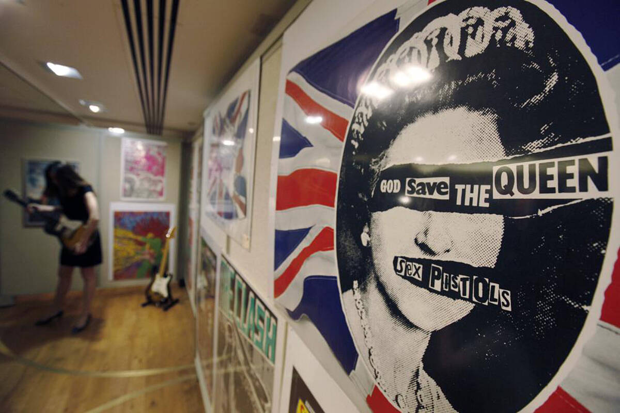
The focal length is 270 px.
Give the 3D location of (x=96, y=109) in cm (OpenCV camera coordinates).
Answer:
(-220, -100, 276)

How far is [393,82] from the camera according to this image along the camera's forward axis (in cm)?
44

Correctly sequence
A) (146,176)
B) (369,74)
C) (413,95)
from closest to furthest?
(413,95) < (369,74) < (146,176)

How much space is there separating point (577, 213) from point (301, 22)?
2.60 feet

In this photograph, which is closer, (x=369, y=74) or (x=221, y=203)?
(x=369, y=74)

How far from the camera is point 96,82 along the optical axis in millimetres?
1988

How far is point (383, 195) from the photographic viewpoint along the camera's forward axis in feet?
1.45

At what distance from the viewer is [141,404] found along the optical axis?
2.06m

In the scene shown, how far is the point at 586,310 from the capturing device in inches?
8.9

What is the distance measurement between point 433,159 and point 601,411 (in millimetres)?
286

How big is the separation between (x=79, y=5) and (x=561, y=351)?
5.66 feet

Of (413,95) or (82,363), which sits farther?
(82,363)

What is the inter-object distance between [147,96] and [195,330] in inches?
88.4

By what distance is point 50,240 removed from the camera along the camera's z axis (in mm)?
3547

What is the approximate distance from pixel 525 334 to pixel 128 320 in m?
3.94

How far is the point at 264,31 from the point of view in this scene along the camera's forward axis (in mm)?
1188

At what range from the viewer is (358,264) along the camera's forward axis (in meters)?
0.49

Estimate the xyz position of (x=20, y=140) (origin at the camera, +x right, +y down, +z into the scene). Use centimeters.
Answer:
(-355, -82, 328)

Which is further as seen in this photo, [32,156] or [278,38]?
[32,156]

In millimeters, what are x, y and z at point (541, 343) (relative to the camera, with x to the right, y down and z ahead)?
(222, 131, 256)

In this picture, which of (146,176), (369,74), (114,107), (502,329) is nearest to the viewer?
(502,329)

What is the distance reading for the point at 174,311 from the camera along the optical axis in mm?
3502

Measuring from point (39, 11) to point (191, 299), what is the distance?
3.26 m
